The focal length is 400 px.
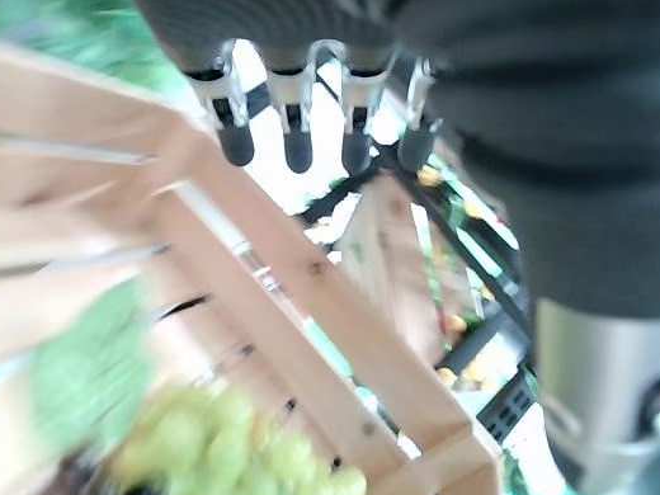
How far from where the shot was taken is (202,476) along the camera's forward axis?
5.57 inches

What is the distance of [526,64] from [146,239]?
35.5 centimetres

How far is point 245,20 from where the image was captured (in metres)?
0.075

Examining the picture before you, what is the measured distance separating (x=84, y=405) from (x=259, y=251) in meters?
0.200

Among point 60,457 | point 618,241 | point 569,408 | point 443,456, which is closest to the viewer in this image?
point 618,241

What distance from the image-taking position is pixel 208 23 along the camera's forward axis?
0.250 feet

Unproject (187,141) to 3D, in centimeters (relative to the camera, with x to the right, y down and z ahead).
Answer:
(-12.4, -9.1, 36.3)

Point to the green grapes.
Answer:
(245,490)

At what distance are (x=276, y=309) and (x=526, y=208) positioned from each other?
0.987 ft

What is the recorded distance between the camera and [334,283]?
33.4 centimetres

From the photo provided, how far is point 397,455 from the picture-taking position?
311 millimetres

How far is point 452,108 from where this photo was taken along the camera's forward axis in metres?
0.064

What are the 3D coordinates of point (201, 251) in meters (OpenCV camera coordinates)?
(-0.116, 0.005, 0.363)

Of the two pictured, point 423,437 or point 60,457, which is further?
point 423,437

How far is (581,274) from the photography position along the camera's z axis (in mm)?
65

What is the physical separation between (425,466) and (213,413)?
8.18 inches

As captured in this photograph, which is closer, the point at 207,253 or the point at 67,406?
the point at 67,406

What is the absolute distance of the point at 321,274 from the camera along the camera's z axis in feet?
1.106
